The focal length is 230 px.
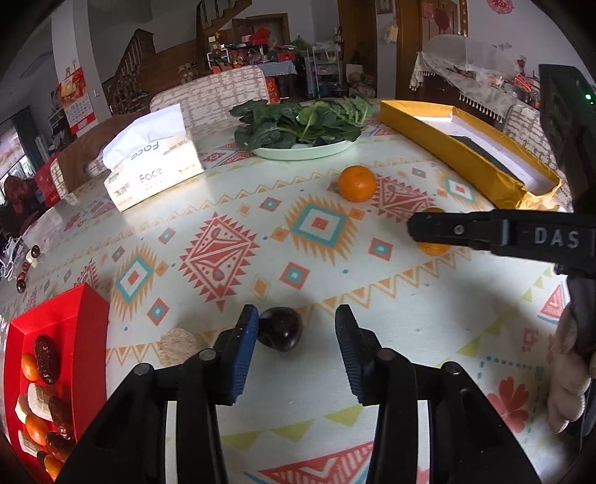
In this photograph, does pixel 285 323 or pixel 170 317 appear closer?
pixel 285 323

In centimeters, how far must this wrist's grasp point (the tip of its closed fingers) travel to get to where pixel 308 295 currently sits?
2.4

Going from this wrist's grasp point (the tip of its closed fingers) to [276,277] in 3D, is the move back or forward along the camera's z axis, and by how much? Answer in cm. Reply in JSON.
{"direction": "forward", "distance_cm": 3.5}

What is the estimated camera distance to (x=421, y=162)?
0.26 m

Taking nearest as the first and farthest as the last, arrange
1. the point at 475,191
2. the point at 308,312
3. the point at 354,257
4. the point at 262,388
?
the point at 262,388
the point at 308,312
the point at 354,257
the point at 475,191

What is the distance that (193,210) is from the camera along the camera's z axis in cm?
23.2

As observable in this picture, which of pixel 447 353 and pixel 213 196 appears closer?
pixel 447 353

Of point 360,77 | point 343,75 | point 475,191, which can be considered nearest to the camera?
point 475,191

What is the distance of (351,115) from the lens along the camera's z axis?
277mm

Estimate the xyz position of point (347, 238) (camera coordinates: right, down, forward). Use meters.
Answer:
(0.041, -0.011, 0.184)

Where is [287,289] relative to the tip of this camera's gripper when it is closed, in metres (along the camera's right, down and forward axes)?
(-0.007, -0.008, 0.027)

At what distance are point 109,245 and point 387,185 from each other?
1.102 feet

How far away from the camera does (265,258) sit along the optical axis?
0.584 feet

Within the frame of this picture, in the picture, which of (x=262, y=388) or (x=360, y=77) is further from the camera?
(x=360, y=77)

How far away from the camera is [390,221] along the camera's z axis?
7.55 inches

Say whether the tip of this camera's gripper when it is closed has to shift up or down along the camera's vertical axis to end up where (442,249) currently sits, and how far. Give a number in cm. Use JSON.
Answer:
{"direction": "up", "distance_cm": 3.6}

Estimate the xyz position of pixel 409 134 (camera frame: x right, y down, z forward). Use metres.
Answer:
(0.182, -0.190, 0.305)

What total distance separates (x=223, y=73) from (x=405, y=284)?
2.679 feet

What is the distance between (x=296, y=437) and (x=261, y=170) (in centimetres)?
26.9

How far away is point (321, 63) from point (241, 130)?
3722 millimetres

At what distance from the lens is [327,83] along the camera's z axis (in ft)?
9.58

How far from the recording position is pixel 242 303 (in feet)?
0.50

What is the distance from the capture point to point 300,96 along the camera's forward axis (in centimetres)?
319.1

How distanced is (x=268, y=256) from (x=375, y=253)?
8.4 cm

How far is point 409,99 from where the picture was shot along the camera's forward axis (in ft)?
6.28

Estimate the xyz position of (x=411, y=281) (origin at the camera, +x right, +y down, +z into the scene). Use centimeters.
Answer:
(8.3, 2.2, 15.1)

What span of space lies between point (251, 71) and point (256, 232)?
729mm
